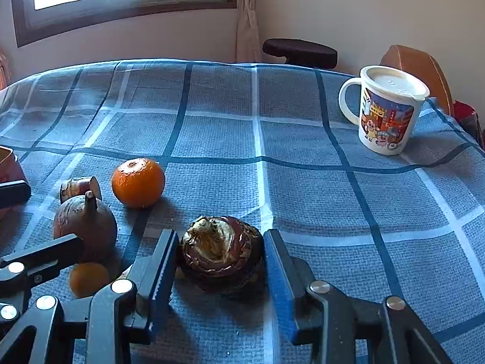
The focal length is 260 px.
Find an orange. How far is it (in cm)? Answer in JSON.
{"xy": [138, 181], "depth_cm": 21.0}
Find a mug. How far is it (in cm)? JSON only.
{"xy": [392, 96], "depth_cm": 24.8}
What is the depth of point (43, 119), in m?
0.37
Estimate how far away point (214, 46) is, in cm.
203.2
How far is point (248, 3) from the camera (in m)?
1.99
